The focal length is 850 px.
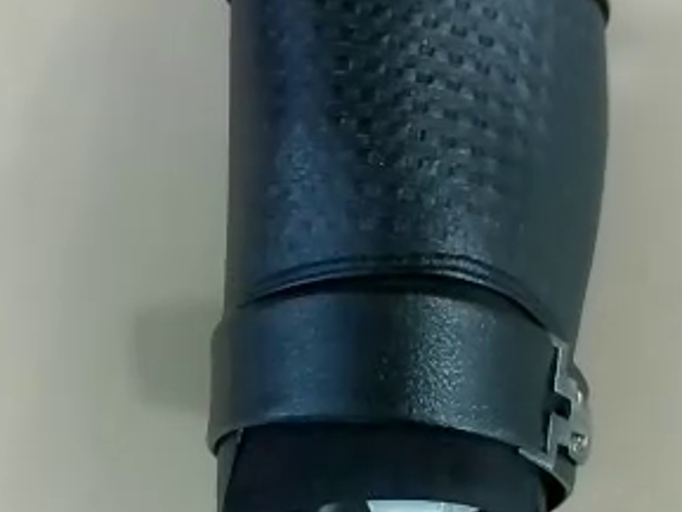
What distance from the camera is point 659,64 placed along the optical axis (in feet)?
0.67

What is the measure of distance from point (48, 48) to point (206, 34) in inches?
1.66

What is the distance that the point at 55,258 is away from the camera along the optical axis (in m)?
0.23

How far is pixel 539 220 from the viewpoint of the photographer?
15.5 centimetres

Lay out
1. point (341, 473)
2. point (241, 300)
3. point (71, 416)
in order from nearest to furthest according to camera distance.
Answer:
point (341, 473), point (241, 300), point (71, 416)

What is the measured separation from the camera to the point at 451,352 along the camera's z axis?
138mm

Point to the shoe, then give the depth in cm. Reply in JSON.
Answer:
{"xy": [411, 265], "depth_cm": 14.3}

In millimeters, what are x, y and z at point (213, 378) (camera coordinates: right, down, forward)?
(-24, 23, 159)

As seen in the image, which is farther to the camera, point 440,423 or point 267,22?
point 267,22

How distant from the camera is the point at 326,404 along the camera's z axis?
0.14 metres

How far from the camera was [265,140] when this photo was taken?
6.25 inches

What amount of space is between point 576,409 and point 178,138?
0.397 ft

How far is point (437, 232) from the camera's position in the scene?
0.14 metres

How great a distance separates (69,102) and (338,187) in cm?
10.1

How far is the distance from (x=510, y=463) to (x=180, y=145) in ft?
0.40

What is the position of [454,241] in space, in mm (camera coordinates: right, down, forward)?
(19, -3, 145)

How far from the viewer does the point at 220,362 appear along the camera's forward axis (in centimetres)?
15.7

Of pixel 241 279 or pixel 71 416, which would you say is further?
pixel 71 416
